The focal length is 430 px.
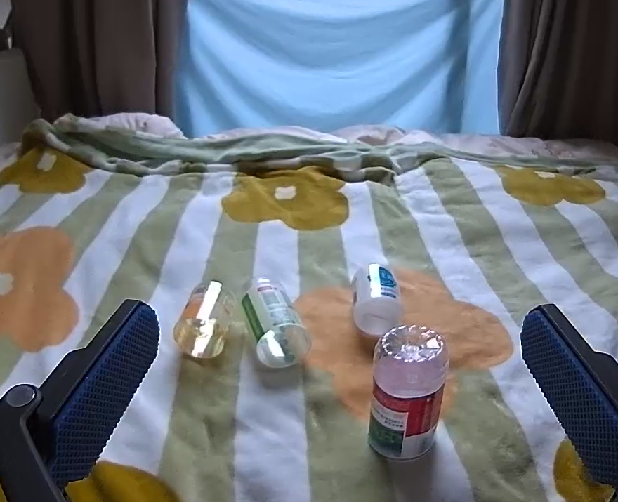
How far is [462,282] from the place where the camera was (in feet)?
2.026

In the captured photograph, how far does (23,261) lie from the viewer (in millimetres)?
561

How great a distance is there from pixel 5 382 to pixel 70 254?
0.268 meters

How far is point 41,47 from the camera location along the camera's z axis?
3.371 feet

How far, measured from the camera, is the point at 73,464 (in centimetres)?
7.3

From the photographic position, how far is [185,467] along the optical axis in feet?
1.178

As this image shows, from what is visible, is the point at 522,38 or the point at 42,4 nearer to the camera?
the point at 42,4

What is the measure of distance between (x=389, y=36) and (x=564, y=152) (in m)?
0.675

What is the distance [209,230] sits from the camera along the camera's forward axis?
2.422 feet

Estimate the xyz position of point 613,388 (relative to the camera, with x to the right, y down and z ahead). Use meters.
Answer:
(0.062, 0.032, 0.071)

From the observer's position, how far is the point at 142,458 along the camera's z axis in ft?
1.175

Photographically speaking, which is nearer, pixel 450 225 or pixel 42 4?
pixel 450 225

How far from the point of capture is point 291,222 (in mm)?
774

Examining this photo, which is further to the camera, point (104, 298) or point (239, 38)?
point (239, 38)

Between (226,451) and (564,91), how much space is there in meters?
1.404

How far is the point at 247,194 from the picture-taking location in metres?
0.847

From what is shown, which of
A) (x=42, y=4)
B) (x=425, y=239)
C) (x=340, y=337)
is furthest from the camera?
(x=42, y=4)

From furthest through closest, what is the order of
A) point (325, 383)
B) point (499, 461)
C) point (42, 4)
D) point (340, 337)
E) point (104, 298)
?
point (42, 4) > point (104, 298) > point (340, 337) > point (325, 383) > point (499, 461)

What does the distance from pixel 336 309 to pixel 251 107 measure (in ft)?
3.213

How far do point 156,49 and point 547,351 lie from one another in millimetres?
1294

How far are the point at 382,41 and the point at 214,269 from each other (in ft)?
3.304

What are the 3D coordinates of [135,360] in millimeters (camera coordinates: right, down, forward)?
(-46, 30, 107)

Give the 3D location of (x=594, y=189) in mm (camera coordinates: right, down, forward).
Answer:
(613, -112, 781)
